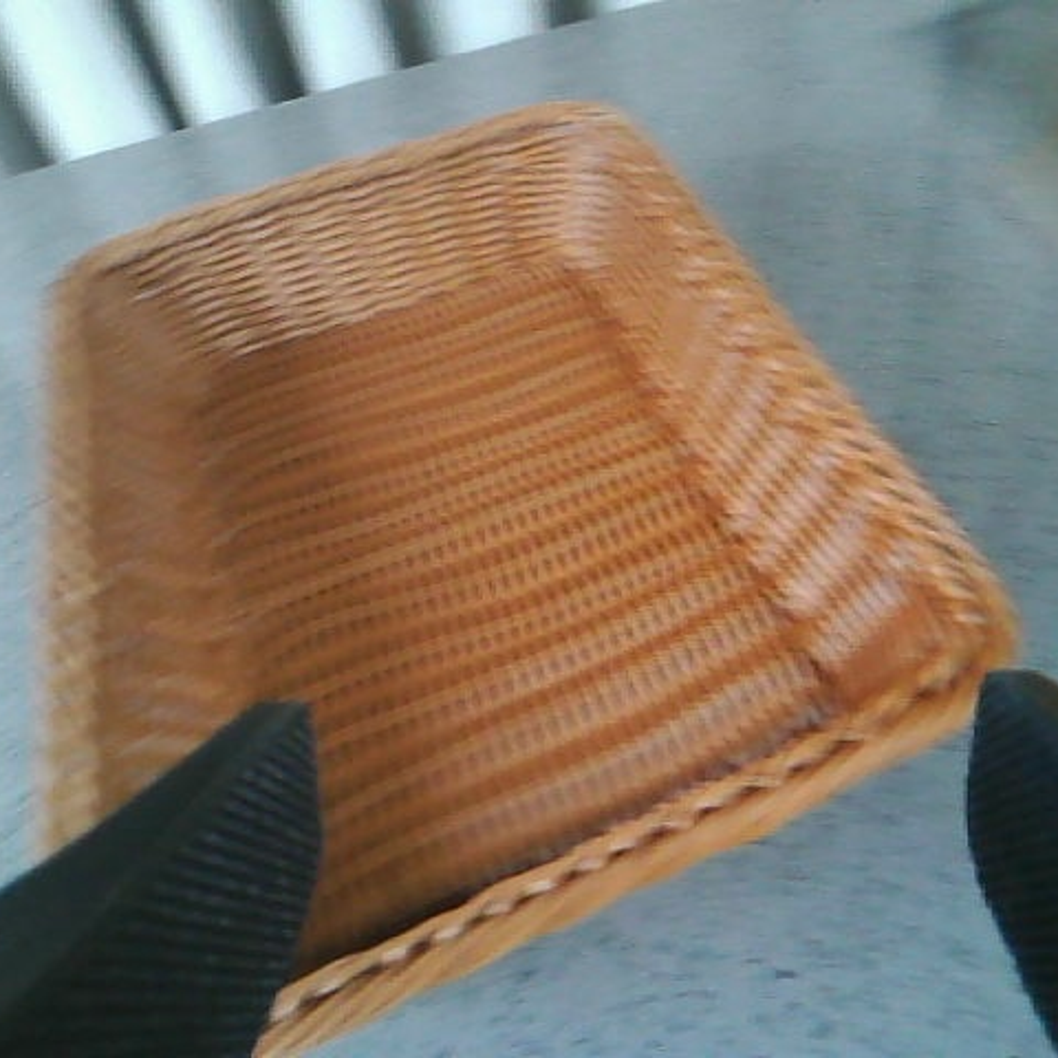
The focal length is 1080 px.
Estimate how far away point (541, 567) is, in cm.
36.9
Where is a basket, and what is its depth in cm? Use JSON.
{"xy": [452, 450], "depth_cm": 41.1}
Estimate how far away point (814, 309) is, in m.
0.462
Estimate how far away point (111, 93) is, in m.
0.604
